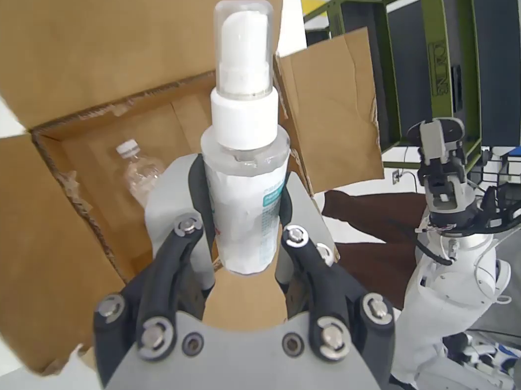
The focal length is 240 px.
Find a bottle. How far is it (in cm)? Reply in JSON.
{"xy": [139, 175], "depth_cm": 38.0}
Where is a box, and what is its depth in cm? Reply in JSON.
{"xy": [87, 39], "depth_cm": 18.7}
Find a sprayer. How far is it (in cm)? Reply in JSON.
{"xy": [243, 137], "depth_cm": 9.3}
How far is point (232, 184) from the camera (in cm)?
9.9
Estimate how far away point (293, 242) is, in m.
0.087
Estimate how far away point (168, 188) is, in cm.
10.8
